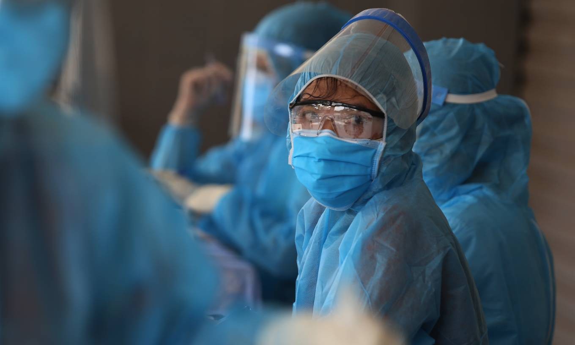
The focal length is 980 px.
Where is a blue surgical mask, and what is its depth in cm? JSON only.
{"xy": [335, 167], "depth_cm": 150.8}
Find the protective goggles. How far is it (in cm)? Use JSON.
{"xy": [335, 119], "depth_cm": 151.1}
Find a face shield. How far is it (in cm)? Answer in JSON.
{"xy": [366, 69], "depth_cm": 147.4}
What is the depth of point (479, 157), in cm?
175.8
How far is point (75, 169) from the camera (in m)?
0.94
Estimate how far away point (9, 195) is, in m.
0.93
